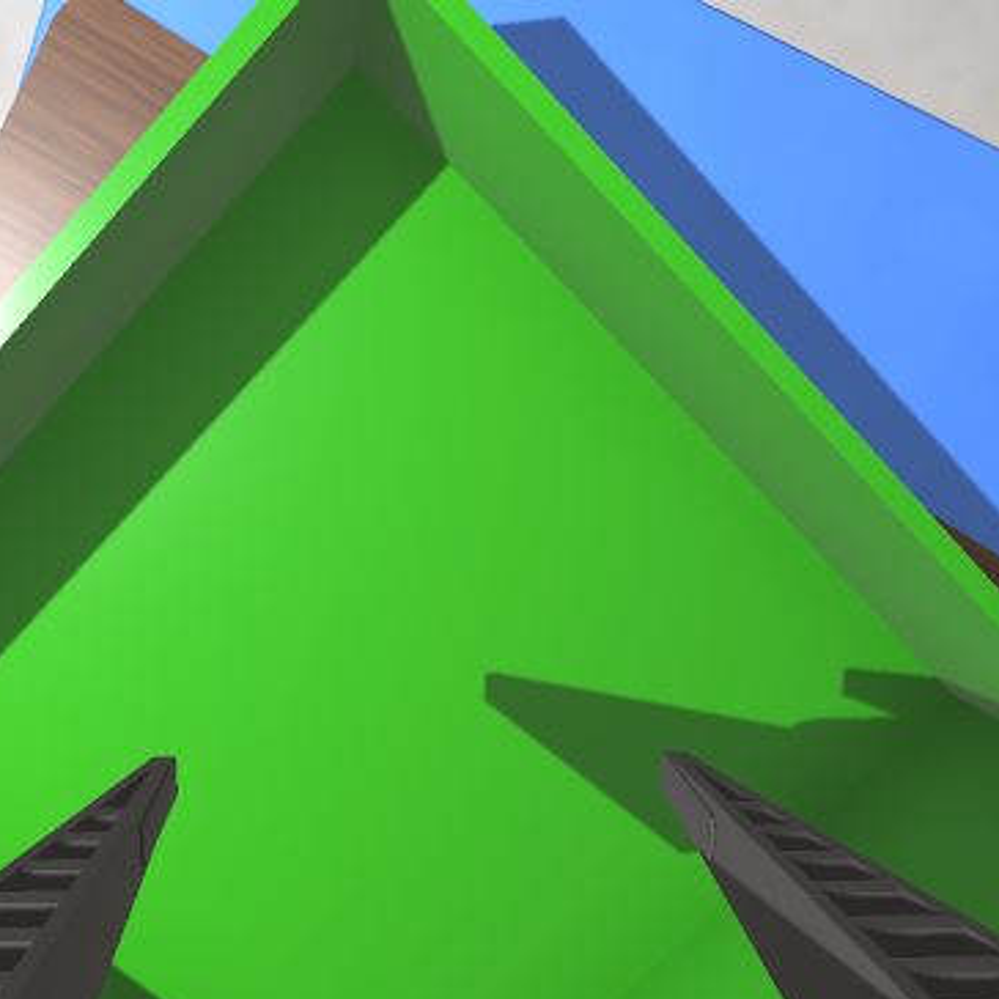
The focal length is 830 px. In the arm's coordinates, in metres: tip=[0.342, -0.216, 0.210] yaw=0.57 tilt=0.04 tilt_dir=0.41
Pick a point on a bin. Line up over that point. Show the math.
Bin: pixel (369, 602)
Spot straight below the gripper: (386, 600)
Offset right in the picture ~ -0.006 m
Offset up in the picture ~ -0.001 m
Picture right, in the arm's axes = (cos(yaw), sin(yaw)) = (cos(0.57), sin(0.57)) = (0.842, 0.540)
Picture up, in the arm's axes = (-sin(yaw), cos(yaw)) = (-0.540, 0.842)
Move = offset right * picture right + offset up * picture up = -0.006 * (0.842, 0.540) + (-0.001) * (-0.540, 0.842) = (-0.005, -0.004) m
New position = tip + move = (0.342, -0.216) + (-0.005, -0.004) = (0.337, -0.220) m
Distance to move = sqrt((-0.005)**2 + (-0.004)**2) = 0.006 m
Already lined up (within 0.02 m)? 0.006 < 0.02, so yes
